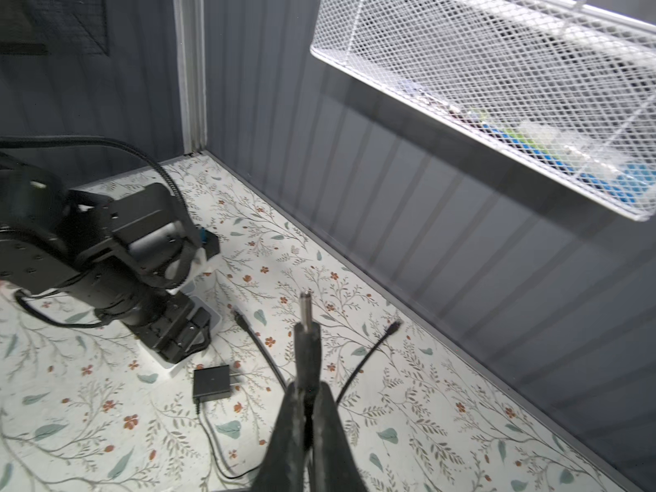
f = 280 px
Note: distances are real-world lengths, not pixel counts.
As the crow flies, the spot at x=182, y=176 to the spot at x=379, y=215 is 48.8 centimetres.
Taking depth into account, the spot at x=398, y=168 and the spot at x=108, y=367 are 52.8 centimetres apart.
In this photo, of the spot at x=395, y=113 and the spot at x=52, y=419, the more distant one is the spot at x=395, y=113.
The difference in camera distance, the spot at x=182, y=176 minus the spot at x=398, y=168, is 16.6 centimetres.
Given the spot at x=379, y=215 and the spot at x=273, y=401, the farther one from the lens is the spot at x=379, y=215.
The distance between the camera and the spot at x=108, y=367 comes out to 36.1 centimetres.
